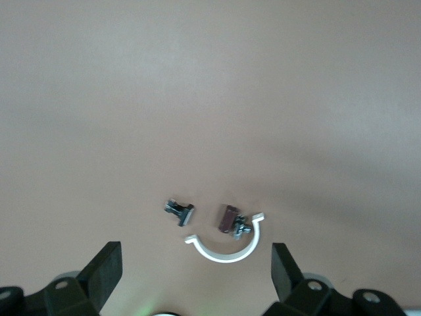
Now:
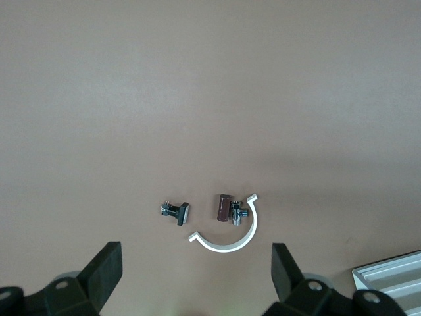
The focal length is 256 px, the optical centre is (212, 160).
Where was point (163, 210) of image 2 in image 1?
[167, 207]
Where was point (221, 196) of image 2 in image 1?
[228, 207]
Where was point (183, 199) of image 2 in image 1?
[189, 200]
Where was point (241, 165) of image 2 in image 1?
[255, 181]
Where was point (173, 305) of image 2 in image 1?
[157, 297]
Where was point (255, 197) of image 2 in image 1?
[262, 217]
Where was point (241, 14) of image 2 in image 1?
[295, 24]
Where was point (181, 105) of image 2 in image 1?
[209, 106]
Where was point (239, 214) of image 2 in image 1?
[242, 229]
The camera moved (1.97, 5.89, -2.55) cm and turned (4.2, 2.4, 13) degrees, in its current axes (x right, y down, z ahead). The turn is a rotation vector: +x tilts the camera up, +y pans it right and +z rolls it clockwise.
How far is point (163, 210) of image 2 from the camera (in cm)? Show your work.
In image 1: (167, 207)
Lens distortion: small
Without the rotation = (167, 207) rotated by (-4.2, -2.4, -13) degrees = (169, 237)
Shift in y = 237 - 210 = 27 px
Pixels from centre = 237 - 160 = 77 px
Depth = (focal length · move down - pixels from centre · move ahead) / shift = (256 · 5.89 - 77 · (-2.55)) / 27 = (1507.84 - (-196.35)) / 27 = 1704.19 / 27 = 63.1 cm
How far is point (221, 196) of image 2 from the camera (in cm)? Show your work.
In image 1: (228, 207)
Lens distortion: small
Without the rotation = (228, 207) rotated by (-4.2, -2.4, -13) degrees = (230, 223)
Shift in y = 223 - 196 = 27 px
Pixels from centre = 223 - 160 = 63 px
Depth = (focal length · move down - pixels from centre · move ahead) / shift = (256 · 5.89 - 63 · (-2.55)) / 27 = (1507.84 - (-160.65)) / 27 = 1668.49 / 27 = 61.8 cm
